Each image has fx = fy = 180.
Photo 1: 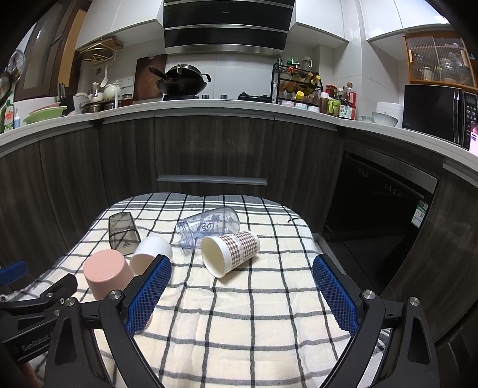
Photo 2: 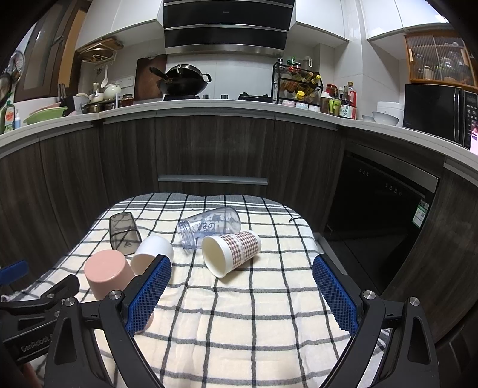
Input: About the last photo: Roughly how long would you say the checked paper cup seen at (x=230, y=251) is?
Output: approximately 4.2 inches
